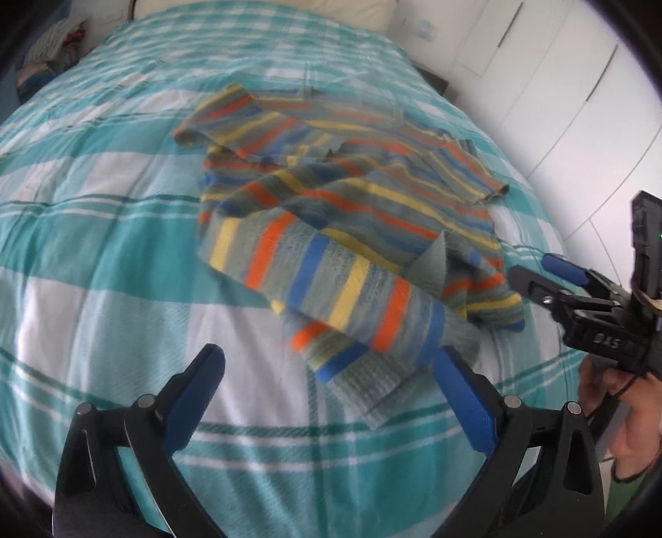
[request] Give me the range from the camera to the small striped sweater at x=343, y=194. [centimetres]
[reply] 22.0 cm.
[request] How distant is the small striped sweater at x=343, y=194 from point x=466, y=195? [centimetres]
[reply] 18.9 cm.
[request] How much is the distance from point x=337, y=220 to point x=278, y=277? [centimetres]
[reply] 8.3 cm.
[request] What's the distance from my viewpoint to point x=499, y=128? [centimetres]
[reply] 104.2 cm.
